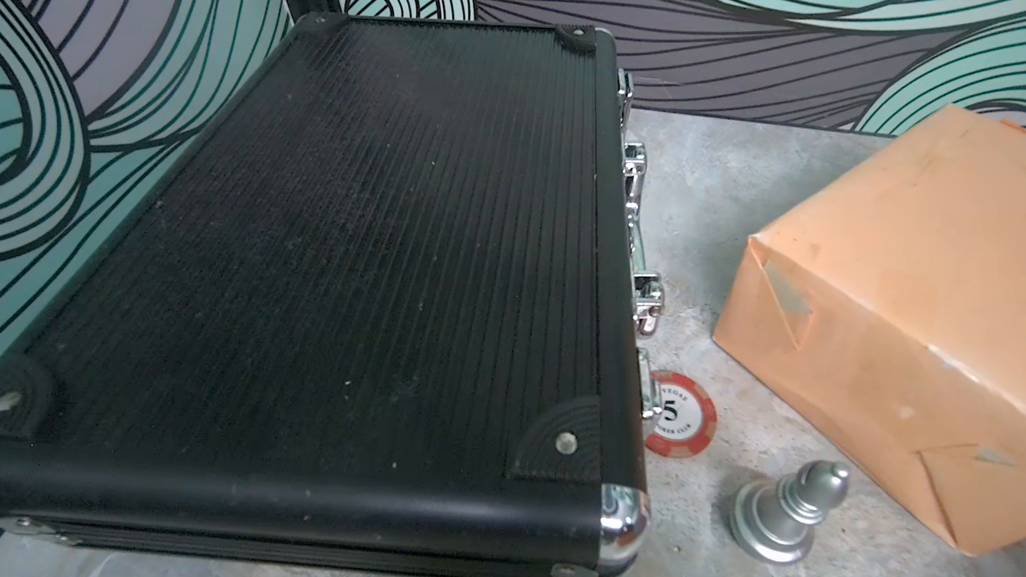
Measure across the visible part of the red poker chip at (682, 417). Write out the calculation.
Real size ≈ 3.7 cm
Edge pixels: (680, 457), (686, 376)
Apparent size = √((686 - 680)² + (457 - 376)²) = 81 px
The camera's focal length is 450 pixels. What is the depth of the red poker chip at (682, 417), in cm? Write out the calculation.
Distance = focal length × real size / apparent size = 450 × 3.7 / 81 = 20.6 cm
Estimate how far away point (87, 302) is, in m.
0.151
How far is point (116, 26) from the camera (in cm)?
24.4
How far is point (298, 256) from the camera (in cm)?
16.7
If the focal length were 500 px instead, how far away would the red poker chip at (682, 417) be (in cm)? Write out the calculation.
Distance = focal length × real size / apparent size = 500 × 3.7 / 81 = 22.8 cm
